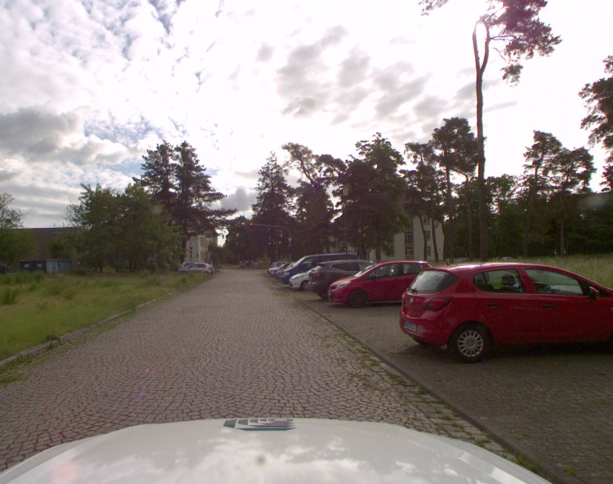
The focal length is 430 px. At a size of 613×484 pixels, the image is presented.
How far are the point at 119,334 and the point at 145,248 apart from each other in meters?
38.3

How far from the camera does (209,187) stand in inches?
2692

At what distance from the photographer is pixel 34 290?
70.1ft

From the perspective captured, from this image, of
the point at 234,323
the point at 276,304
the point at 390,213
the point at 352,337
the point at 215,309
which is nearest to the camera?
the point at 352,337

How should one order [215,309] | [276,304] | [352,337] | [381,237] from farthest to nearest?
[381,237], [276,304], [215,309], [352,337]

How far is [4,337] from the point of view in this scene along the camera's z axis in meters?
7.31

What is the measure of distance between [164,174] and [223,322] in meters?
57.1

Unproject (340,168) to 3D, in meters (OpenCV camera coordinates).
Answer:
(3.56, -8.31, 50.51)

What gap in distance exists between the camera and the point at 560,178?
72545 millimetres

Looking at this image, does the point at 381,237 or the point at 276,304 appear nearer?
the point at 276,304

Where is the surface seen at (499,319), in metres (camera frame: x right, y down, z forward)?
(2.83, 1.16, 6.85)

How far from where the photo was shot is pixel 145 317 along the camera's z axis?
11.9 m

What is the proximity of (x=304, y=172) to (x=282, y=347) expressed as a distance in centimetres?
6326

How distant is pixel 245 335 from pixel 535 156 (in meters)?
77.3

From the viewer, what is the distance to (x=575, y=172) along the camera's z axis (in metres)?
68.4

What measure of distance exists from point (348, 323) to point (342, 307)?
3.56 m

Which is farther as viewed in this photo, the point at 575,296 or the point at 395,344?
the point at 395,344

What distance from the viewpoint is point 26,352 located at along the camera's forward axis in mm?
6989

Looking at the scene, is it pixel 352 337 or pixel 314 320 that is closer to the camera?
pixel 352 337

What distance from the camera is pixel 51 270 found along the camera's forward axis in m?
37.9

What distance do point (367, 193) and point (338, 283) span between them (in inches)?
1425

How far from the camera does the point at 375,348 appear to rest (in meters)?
7.65

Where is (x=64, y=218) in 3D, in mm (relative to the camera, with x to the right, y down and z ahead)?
(-26383, -2572, 43584)
